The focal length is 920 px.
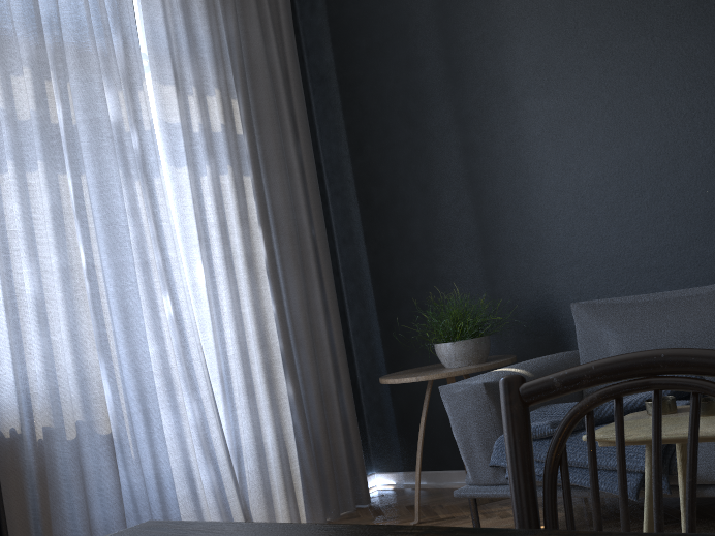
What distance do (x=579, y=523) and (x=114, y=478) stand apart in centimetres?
170

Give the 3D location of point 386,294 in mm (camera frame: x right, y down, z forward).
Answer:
(148, 134, 4594)

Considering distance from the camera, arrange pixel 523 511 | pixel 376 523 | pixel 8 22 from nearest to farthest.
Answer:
pixel 523 511 < pixel 8 22 < pixel 376 523

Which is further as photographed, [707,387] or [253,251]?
[253,251]

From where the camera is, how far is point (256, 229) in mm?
4050

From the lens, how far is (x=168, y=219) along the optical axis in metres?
3.68

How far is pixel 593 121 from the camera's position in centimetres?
384

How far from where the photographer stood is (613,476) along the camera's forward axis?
281cm

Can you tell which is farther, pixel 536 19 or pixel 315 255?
pixel 315 255

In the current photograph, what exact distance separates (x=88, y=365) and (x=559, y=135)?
7.06ft

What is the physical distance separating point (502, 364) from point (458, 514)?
672mm

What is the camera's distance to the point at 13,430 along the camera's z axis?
3094 millimetres

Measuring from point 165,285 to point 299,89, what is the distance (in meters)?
1.32

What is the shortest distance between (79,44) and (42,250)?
85cm

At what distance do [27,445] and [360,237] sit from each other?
2079 millimetres

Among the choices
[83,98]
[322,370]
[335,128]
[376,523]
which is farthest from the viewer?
[335,128]

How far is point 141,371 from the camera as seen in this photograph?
345 cm

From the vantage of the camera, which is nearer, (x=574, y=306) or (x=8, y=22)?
(x=8, y=22)

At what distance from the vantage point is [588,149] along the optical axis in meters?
3.86

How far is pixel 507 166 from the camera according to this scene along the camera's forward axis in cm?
411

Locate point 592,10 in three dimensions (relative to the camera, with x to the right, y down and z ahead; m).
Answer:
(0.98, -1.08, 3.80)

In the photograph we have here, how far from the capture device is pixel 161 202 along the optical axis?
365 cm

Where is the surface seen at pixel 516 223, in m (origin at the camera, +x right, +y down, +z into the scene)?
(0.71, -0.20, 4.11)
